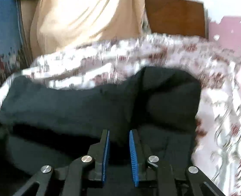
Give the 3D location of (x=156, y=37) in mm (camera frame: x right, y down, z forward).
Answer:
(341, -569, 1142)

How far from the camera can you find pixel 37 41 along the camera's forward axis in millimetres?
1073

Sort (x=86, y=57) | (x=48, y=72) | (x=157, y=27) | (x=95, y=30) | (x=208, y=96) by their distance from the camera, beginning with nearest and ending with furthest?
(x=208, y=96), (x=48, y=72), (x=86, y=57), (x=95, y=30), (x=157, y=27)

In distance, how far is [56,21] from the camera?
1.004 meters

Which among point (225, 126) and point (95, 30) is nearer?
point (225, 126)

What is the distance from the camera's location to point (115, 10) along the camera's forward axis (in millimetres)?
1015

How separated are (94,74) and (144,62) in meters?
0.245

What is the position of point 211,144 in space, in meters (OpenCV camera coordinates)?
(0.192, 0.095, 0.223)

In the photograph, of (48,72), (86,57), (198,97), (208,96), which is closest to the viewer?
(198,97)

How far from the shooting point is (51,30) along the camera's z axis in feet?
3.260

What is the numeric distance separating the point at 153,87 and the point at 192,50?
75.9 cm

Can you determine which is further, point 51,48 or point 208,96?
point 51,48

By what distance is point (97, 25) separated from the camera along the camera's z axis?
3.331 ft

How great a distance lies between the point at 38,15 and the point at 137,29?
1.059m

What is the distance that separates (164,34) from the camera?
1187 mm

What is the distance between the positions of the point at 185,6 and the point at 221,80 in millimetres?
1225

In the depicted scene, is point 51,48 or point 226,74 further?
point 51,48

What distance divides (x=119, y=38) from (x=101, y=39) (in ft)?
0.751

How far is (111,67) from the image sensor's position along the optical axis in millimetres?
574

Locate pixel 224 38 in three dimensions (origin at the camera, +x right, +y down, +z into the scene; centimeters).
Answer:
(101.0, -58.3, 91.8)

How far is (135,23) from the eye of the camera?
1.277 metres

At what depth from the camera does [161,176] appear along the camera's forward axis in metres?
0.061

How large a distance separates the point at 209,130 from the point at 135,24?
4.368 ft
